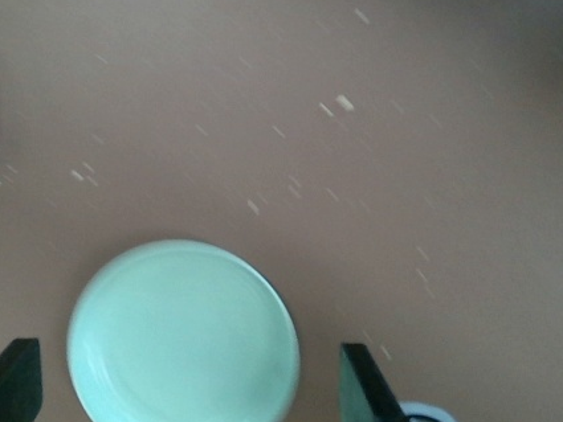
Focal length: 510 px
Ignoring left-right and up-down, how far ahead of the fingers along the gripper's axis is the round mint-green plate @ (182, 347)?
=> 287 millimeters
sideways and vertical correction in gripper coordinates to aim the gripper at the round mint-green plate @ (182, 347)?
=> left by 29 millimeters and down by 137 millimeters
